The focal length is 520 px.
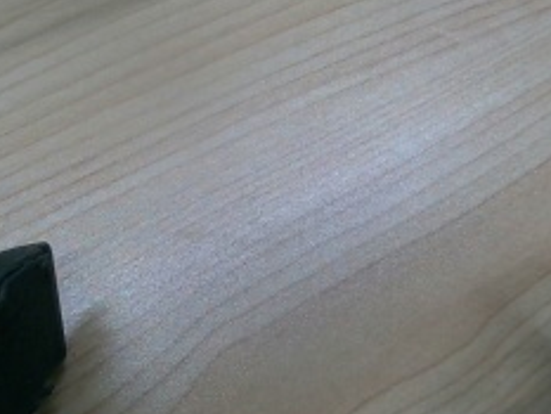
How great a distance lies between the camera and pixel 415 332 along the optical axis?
0.099 m

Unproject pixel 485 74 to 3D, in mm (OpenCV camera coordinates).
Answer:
(53, -33, 132)

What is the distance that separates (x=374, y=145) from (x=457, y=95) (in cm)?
2.6

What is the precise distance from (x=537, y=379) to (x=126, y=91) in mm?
109

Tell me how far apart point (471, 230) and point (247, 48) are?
71 mm

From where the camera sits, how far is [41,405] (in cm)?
9.0

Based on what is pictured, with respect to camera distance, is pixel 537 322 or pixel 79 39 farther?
pixel 79 39

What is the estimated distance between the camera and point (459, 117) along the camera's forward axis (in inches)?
4.91

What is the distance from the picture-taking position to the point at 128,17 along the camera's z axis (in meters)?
0.138

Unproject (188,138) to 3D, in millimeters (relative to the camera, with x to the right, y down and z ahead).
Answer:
(-20, -16, 119)

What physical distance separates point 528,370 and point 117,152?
0.316ft

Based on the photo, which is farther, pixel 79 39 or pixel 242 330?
pixel 79 39

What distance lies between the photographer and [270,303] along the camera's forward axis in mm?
101

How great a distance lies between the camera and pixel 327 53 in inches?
5.25

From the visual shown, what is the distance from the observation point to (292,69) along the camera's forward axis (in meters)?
0.130

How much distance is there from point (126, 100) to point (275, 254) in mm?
54

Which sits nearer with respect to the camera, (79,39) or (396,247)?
(396,247)

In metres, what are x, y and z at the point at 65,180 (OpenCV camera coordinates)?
(-0.047, -0.006, 0.113)

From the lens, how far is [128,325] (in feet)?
0.320

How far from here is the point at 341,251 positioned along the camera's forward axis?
4.20 inches
